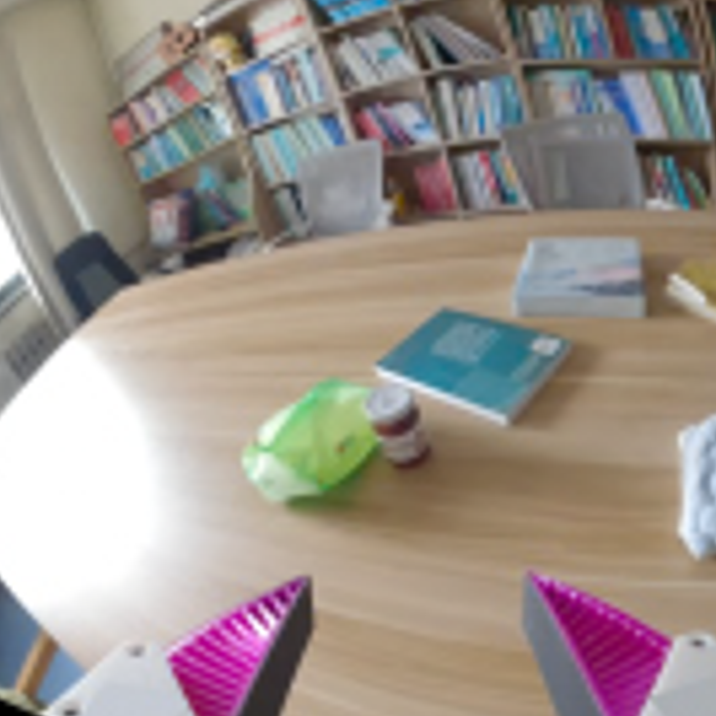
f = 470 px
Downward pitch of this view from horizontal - 32°
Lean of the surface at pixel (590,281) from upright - 87°
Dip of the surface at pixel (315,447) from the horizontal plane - 50°
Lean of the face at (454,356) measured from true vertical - 89°
